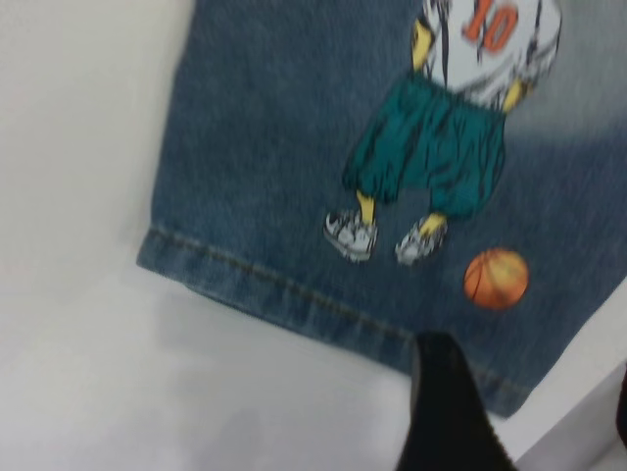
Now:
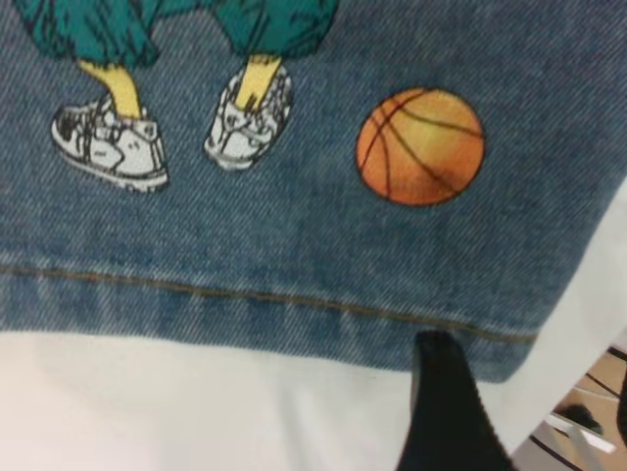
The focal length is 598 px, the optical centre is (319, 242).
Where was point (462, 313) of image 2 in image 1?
[495, 371]
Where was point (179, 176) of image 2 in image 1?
[375, 258]
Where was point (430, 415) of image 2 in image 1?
on the gripper
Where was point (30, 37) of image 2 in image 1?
[342, 176]
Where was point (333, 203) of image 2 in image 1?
[445, 294]
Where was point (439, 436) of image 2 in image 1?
on the gripper
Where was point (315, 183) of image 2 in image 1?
[440, 281]
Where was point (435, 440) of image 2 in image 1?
on the gripper
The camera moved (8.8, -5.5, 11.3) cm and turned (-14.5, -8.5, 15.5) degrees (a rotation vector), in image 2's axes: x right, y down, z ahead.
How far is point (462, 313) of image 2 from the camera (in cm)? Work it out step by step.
Same point in image 1: (495, 371)
Lens distortion: small
Corrected for the turn = (495, 371) rotated by (14.5, 8.5, -15.5) degrees = (602, 156)
Disparity in y = 156 - 313 = -157 px
Pixels from centre = 156 - 242 = -86 px
Depth = (focal length * move down - pixels from centre * move ahead) / disparity = (598 * (-5.5) - (-86) * 11.3) / (-157) = (-3289 - (-971.8)) / (-157) = -2317.2 / (-157) = 14.8 cm
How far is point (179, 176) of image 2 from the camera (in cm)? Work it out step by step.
Same point in image 1: (375, 258)
Lens distortion: small
Corrected for the turn = (375, 258) rotated by (14.5, 8.5, -15.5) degrees = (450, 75)
Disparity in x = 450 - 179 = 271 px
Pixels from centre = 450 - 319 = 131 px
Depth = (focal length * move right - pixels from centre * move ahead) / disparity = (598 * 8.8 - 131 * 11.3) / 271 = (5262.4 - 1480.3) / 271 = 3782.1 / 271 = 14.0 cm
